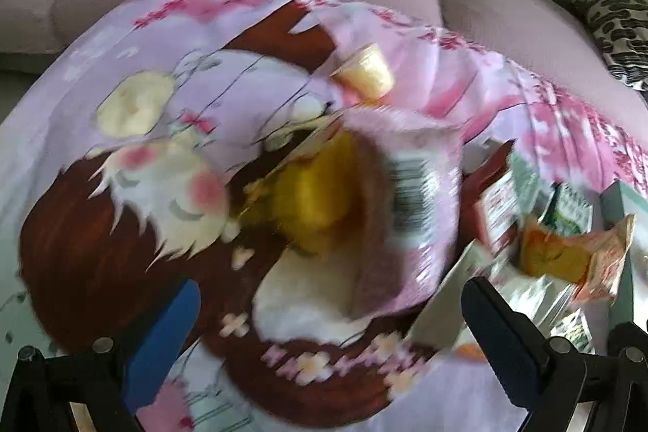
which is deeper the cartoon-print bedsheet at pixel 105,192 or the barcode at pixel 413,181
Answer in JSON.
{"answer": "cartoon-print bedsheet"}

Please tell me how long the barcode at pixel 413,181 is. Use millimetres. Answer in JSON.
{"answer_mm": 37}

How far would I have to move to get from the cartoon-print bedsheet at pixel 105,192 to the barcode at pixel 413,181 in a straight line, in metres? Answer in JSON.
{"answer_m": 0.170}

